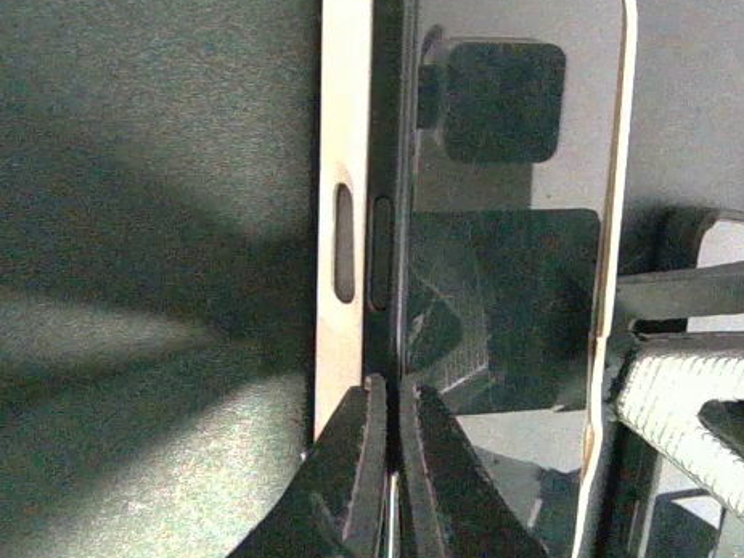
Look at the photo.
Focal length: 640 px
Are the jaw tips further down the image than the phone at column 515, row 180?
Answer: Yes.
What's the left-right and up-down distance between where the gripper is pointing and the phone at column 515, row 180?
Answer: Right: 2.1 cm / up: 2.7 cm.
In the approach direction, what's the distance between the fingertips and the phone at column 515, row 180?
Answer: 2.9 cm.
